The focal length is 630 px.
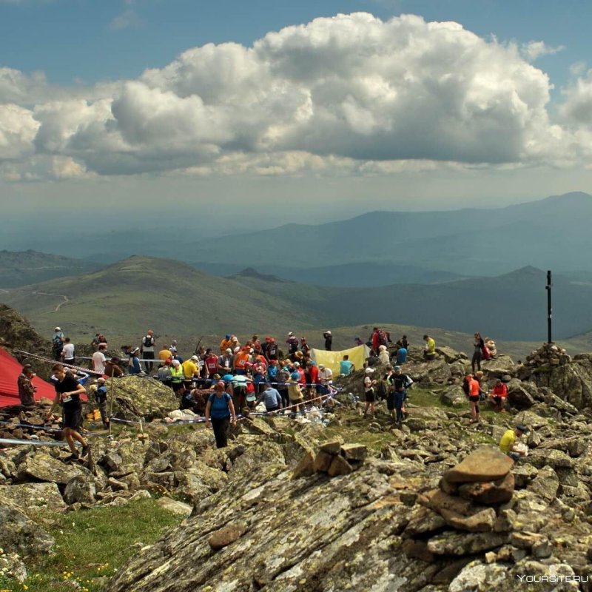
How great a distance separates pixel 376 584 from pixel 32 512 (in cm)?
1048

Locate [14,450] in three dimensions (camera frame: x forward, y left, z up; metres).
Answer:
(19.52, 8.71, -4.77)

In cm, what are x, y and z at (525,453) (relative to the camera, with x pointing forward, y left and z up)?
(1942, -705, -486)

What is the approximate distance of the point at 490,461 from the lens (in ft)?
25.5

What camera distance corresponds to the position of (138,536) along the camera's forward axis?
1368 cm

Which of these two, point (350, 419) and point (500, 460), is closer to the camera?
point (500, 460)

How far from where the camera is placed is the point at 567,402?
34.0 meters

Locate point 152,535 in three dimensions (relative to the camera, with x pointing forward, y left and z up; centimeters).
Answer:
(1377, 314, -522)

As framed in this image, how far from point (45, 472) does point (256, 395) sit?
16.1 m

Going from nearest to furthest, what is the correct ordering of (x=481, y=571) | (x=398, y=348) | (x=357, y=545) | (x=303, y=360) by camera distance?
(x=481, y=571)
(x=357, y=545)
(x=303, y=360)
(x=398, y=348)

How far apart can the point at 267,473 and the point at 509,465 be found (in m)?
5.09

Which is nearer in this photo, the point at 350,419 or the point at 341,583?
the point at 341,583

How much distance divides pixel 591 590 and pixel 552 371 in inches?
1330

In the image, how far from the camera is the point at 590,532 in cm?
715

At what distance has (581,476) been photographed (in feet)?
65.2

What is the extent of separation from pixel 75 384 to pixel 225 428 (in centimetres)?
523

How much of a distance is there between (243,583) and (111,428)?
17932 millimetres

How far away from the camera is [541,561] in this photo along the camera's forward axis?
6.52 metres

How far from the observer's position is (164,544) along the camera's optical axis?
10875 millimetres

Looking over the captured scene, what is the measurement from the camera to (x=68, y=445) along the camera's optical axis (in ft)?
65.9

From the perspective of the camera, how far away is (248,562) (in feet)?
29.0

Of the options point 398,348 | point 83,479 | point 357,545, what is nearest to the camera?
point 357,545
